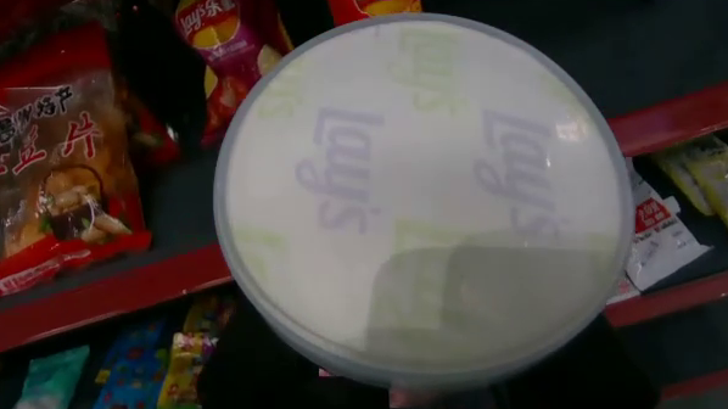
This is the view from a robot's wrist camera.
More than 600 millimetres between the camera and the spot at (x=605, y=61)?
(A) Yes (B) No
B
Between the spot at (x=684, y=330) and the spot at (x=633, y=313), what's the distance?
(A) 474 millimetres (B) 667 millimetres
A
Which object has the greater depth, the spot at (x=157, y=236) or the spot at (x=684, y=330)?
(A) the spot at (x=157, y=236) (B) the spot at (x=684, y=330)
B
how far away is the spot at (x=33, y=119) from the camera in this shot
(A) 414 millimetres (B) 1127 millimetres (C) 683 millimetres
A
